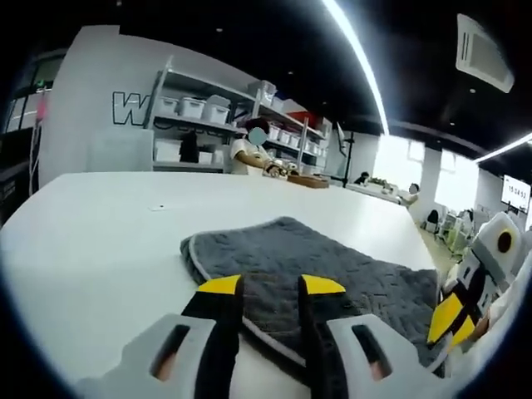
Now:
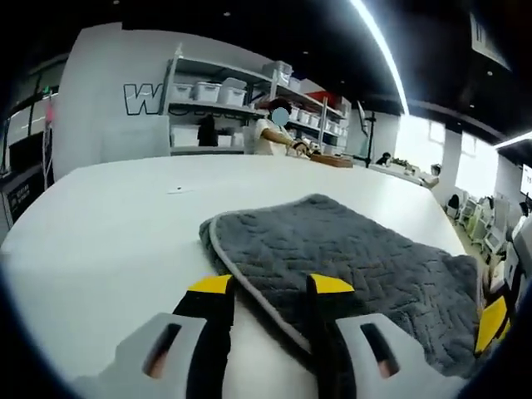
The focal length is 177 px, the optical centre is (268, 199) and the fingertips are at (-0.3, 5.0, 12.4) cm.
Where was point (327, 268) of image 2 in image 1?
[286, 280]
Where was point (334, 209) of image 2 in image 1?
[300, 231]
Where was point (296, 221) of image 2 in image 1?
[263, 241]
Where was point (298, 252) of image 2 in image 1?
[261, 267]
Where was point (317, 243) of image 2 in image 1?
[279, 260]
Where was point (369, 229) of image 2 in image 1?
[330, 248]
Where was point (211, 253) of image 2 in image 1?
[190, 266]
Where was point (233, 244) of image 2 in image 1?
[208, 259]
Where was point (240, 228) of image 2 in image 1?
[215, 245]
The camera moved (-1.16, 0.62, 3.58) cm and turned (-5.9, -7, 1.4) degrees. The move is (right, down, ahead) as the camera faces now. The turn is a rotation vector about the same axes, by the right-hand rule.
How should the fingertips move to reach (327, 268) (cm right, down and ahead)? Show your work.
In image 1: (286, 280)
Lens distortion: too large to triangulate
Estimated depth ≈ 14.9 cm
Right of the camera ≈ 5.5 cm
Down from the camera ≈ 6.3 cm
Offset = (right, down, depth) − fingertips = (5.5, 6.3, 14.9) − (-0.3, 5.0, 12.4) = (5.8, 1.3, 2.5) cm
Between the fingers? no
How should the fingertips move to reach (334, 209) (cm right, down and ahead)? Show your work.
In image 1: (300, 231)
Lens distortion: too large to triangulate
Estimated depth ≈ 28.6 cm
Right of the camera ≈ 11.3 cm
Down from the camera ≈ 1.7 cm
Offset = (right, down, depth) − fingertips = (11.3, 1.7, 28.6) − (-0.3, 5.0, 12.4) = (11.6, -3.3, 16.2) cm
Between the fingers? no
